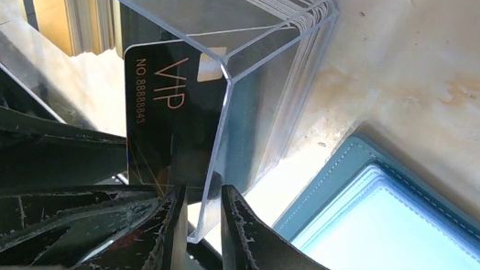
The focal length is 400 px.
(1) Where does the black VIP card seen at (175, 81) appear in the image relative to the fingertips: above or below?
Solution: above
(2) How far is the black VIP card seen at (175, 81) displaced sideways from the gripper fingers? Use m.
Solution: left 0.008 m
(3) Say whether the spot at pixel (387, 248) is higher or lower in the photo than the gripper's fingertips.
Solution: lower
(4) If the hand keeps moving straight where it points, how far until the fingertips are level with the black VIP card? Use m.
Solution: about 0.009 m
